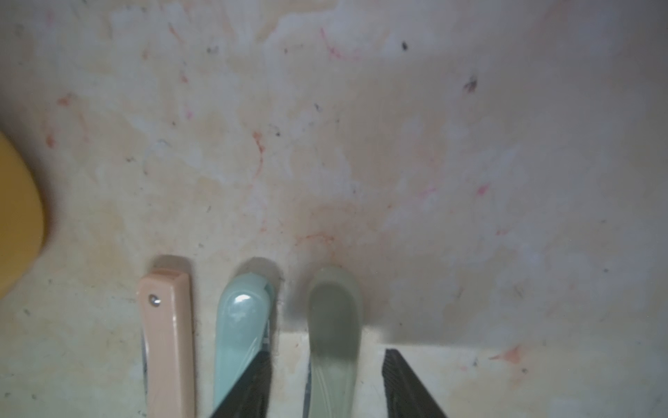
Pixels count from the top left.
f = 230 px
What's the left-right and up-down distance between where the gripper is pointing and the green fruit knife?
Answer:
right by 0.001 meters, up by 0.010 meters
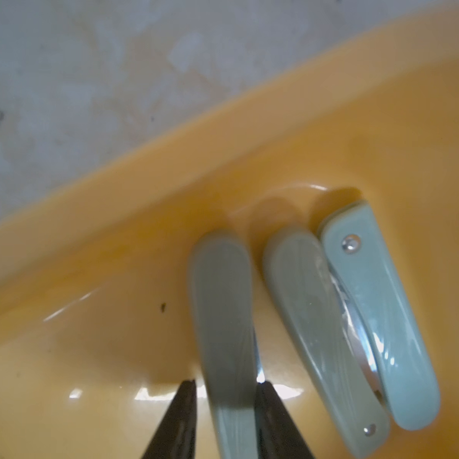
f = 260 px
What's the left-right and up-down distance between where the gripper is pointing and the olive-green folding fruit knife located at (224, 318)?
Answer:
right by 0.002 meters, up by 0.031 meters
